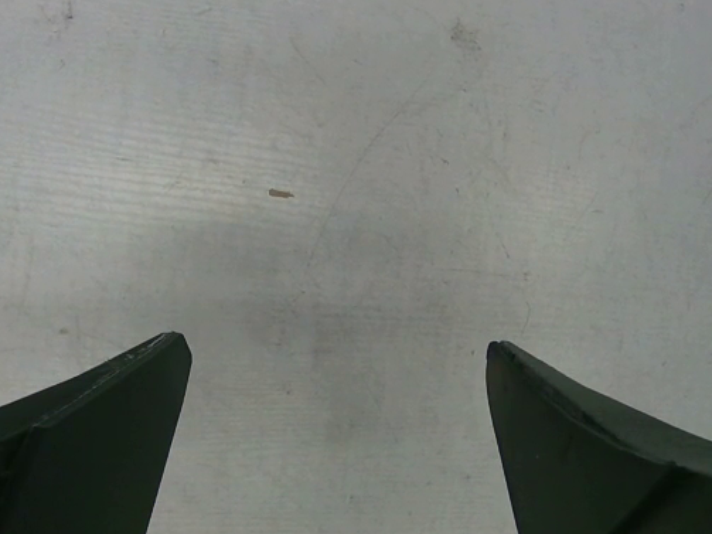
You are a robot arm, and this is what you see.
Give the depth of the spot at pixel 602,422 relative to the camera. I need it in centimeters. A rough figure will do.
9 cm.
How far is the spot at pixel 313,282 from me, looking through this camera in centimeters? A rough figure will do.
Around 29 cm.
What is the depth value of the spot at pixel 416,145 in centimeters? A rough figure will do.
About 30 cm from the camera.
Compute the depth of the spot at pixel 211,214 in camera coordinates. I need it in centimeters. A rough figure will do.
28 cm.
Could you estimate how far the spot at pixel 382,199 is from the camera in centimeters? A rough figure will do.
30 cm or so.
